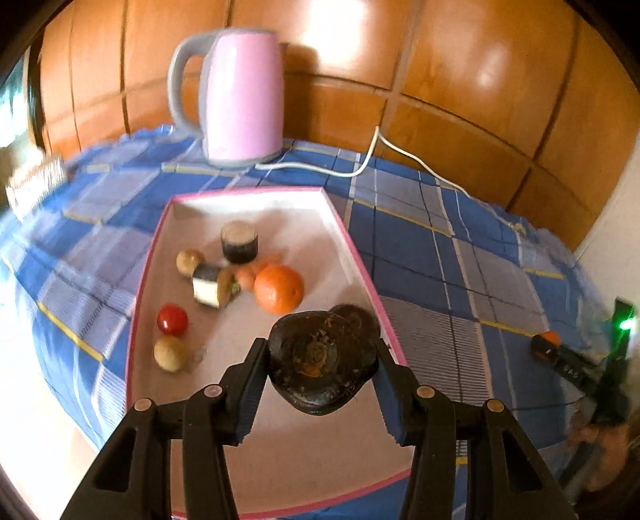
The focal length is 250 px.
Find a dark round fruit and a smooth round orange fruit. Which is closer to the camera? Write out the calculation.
Dark round fruit: at (319, 362), depth ≈ 10.2 cm
Smooth round orange fruit: at (279, 287), depth ≈ 17.5 cm
Compare the depths: 10.2 < 17.5
Closer to the camera: dark round fruit
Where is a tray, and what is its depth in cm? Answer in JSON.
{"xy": [296, 463], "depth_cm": 12.6}
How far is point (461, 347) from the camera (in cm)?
20.8
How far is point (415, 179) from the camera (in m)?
0.44
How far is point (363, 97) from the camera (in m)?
0.40
